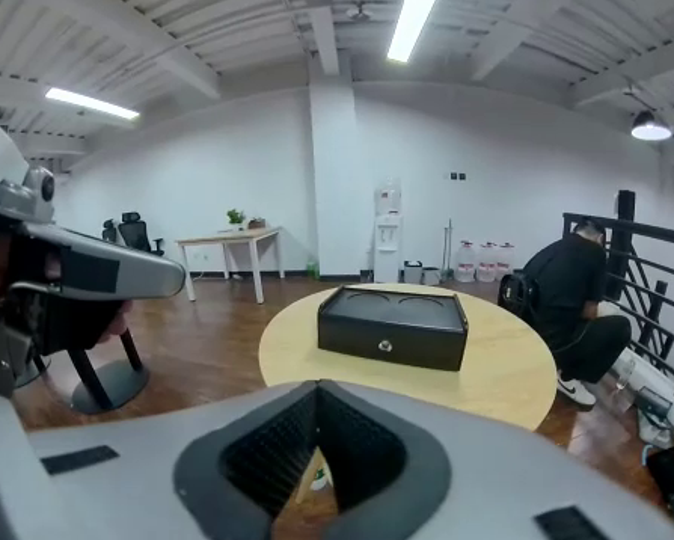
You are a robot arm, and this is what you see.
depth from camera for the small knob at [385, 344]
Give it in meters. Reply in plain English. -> Seen from the camera, the small knob at [385, 344] lies at a depth of 0.35m.
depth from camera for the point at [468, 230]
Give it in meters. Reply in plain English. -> Seen from the camera, the point at [468, 230] lies at a depth of 2.82m.
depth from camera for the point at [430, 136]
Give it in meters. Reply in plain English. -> Seen from the camera, the point at [430, 136] lies at a depth of 2.57m.
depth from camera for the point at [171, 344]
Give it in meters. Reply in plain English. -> Seen from the camera, the point at [171, 344] lies at a depth of 1.53m.
